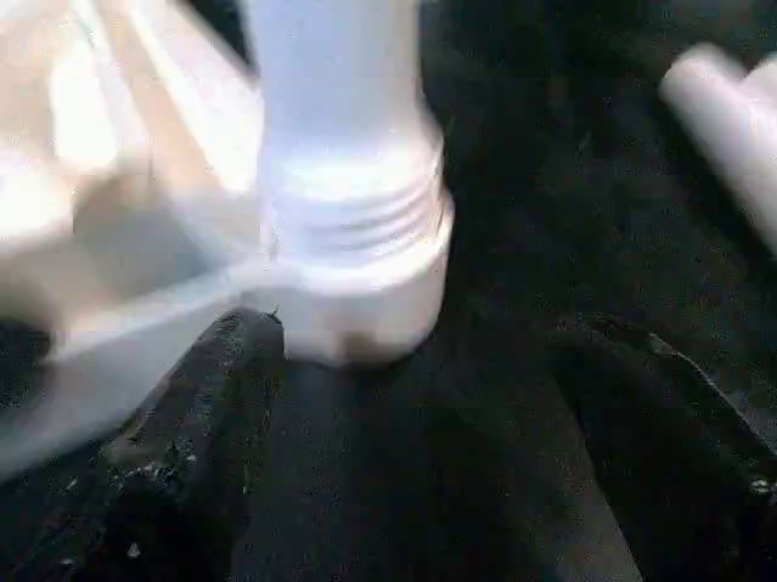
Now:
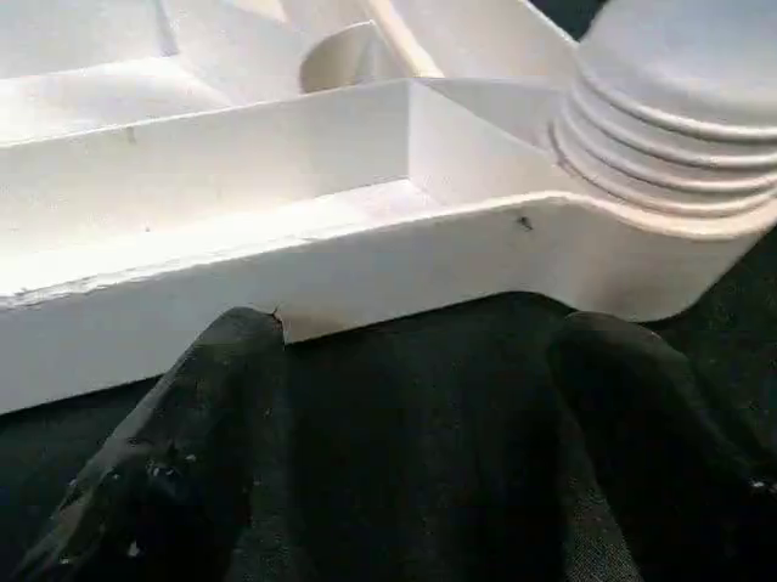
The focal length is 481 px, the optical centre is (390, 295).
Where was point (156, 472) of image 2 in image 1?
on the gripper
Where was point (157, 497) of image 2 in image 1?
on the gripper
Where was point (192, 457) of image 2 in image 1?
on the gripper
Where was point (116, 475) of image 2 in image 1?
on the gripper
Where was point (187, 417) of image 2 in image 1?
on the gripper
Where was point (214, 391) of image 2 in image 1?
on the gripper
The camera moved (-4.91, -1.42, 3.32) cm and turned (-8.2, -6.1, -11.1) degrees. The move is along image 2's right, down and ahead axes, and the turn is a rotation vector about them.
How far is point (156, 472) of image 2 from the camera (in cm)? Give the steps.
In image 1: it moves with the camera, so can't triangulate
Depth ≈ 5.7 cm
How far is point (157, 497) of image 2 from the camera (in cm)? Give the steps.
In image 1: it moves with the camera, so can't triangulate
Depth ≈ 5.7 cm
